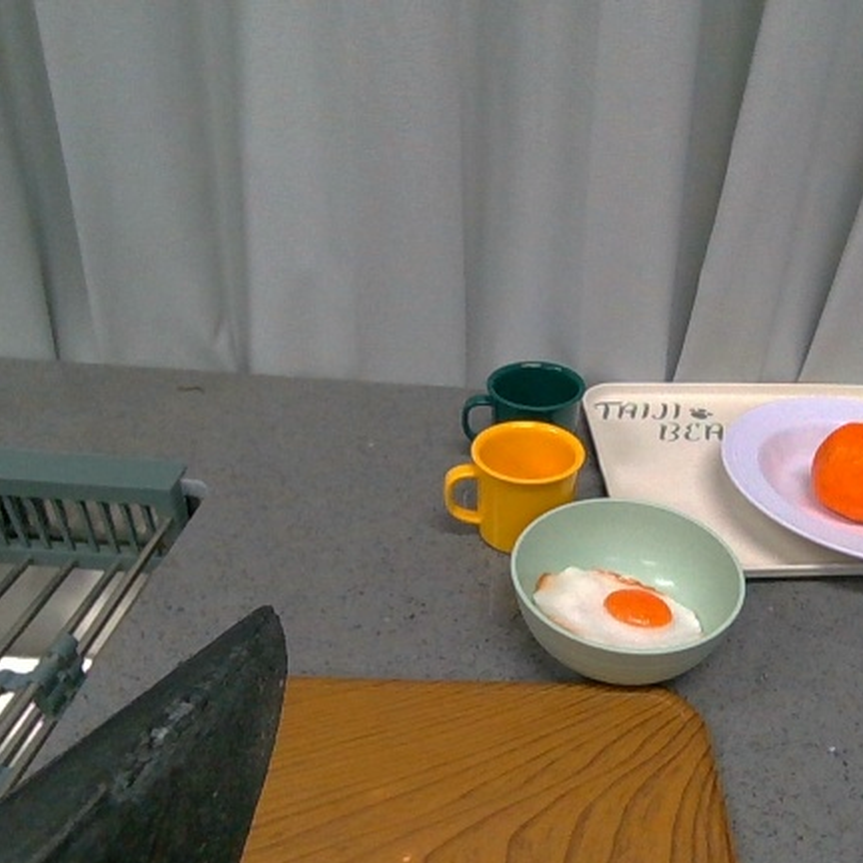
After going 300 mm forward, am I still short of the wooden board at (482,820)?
No
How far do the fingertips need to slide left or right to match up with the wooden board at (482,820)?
3.6 cm to the left
